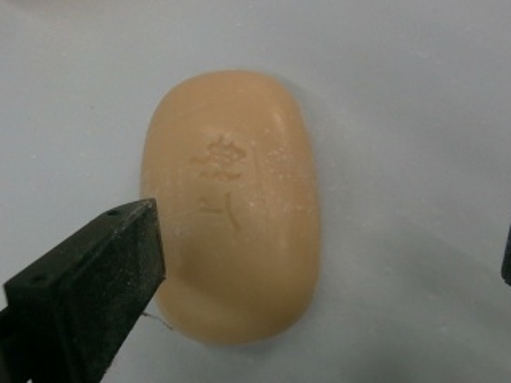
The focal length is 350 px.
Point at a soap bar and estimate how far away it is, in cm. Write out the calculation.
Pixel: (229, 179)
Endpoints: (212, 74), (251, 341)
Span in pixels = sqrt((251 - 212)^2 + (341 - 74)^2) = 270 px
True span ≈ 8.5 cm
Depth = focal length * true span / span in pixels = 350 * 8.5 / 270 = 11.0 cm
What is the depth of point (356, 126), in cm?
12.9
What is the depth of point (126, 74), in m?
0.14
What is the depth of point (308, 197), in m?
0.10
